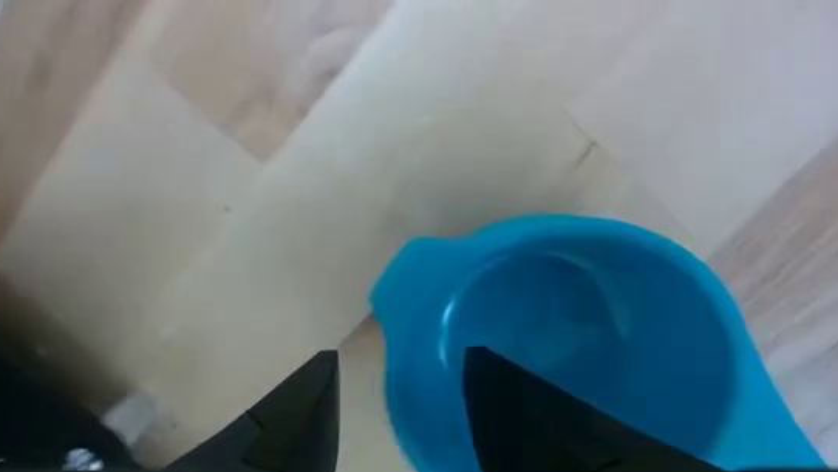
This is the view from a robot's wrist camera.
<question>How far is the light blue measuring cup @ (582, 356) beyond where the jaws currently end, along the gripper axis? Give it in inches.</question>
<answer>0.3 inches</answer>
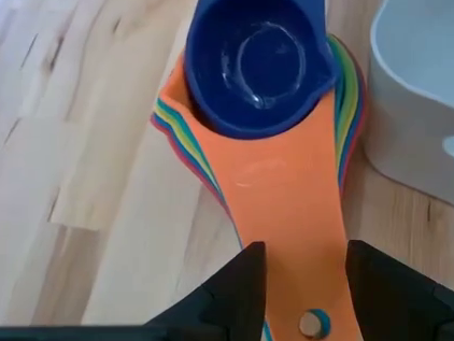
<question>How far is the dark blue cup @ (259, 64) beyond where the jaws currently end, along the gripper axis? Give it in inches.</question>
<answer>1.8 inches</answer>
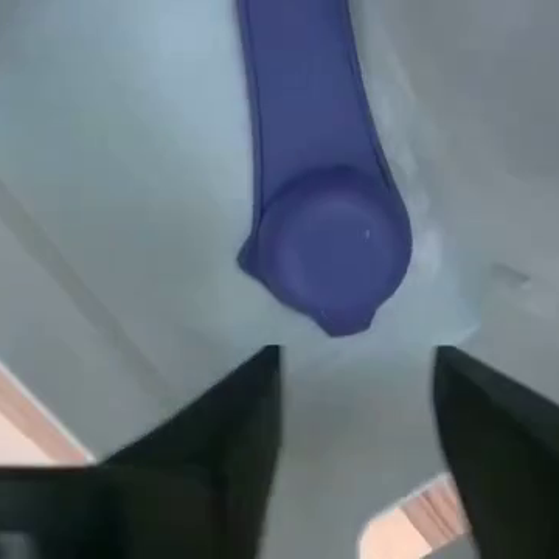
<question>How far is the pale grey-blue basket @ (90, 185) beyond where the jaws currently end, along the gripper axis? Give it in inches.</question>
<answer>2.4 inches</answer>
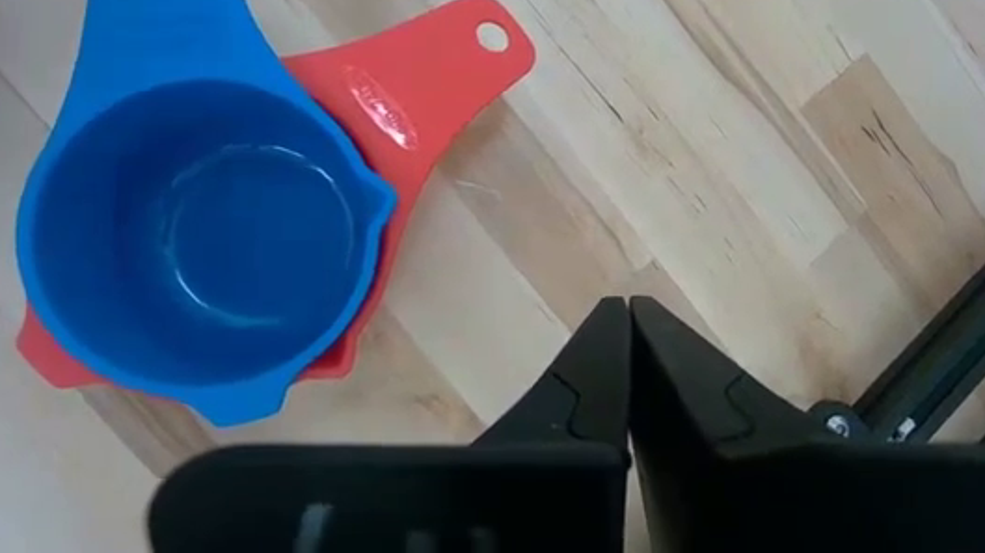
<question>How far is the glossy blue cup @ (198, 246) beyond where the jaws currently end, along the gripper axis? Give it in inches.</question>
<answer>3.0 inches</answer>
